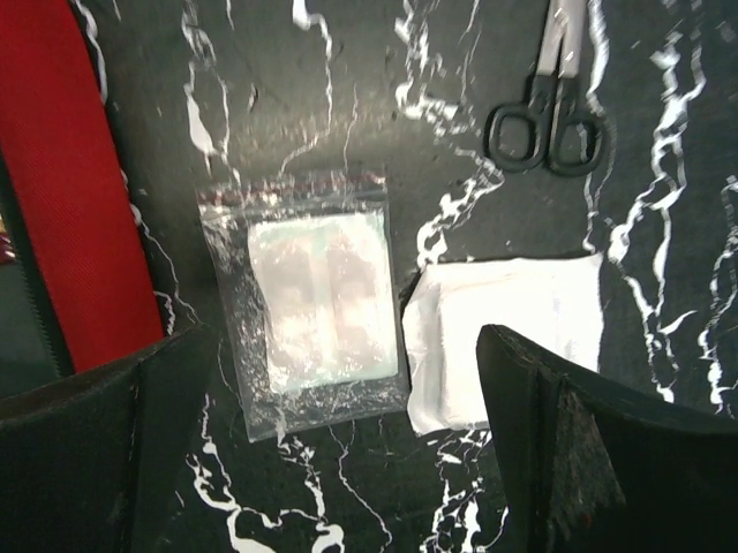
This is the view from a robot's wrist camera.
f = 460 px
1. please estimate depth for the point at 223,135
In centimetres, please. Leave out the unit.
21.2
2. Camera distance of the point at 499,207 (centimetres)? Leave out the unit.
23.6
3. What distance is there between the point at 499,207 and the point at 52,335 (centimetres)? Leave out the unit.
20.0
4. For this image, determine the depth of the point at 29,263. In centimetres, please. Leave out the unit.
13.1
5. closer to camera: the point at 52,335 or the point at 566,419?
point at 566,419
